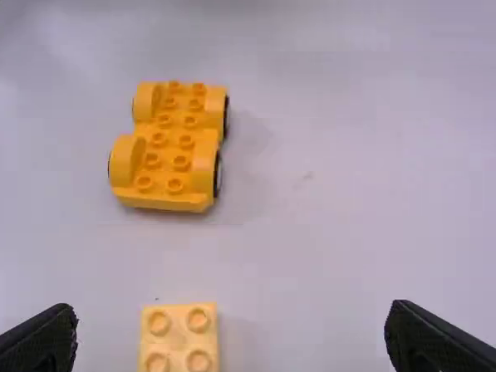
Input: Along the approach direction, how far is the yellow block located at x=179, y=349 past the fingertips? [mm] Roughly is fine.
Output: 20 mm
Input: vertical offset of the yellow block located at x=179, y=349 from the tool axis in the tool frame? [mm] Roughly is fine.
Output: down: 36 mm
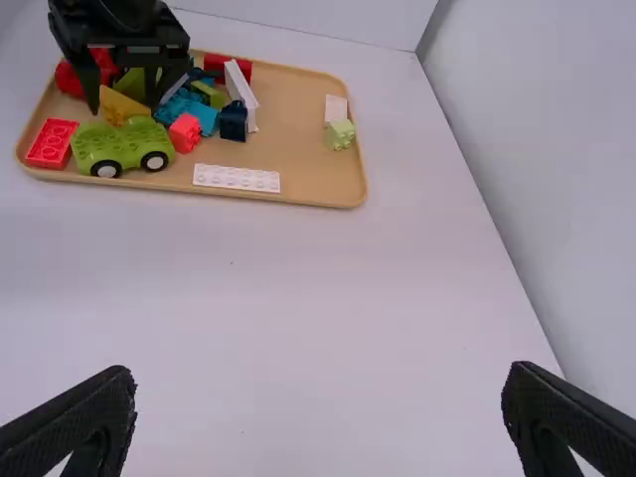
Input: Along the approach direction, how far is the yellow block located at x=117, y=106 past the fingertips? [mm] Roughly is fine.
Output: 382 mm
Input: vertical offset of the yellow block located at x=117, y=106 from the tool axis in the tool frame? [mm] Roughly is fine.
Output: up: 21 mm
